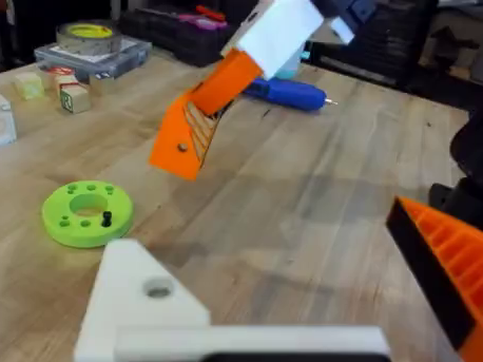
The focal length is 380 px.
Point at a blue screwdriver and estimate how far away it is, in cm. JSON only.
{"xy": [293, 94], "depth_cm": 68.3}
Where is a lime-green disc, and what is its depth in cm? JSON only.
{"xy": [80, 227], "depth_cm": 36.7}
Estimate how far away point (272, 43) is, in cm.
24.6
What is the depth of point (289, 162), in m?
0.556
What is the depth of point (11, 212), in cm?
39.5
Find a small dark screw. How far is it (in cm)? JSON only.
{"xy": [105, 223], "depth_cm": 37.2}
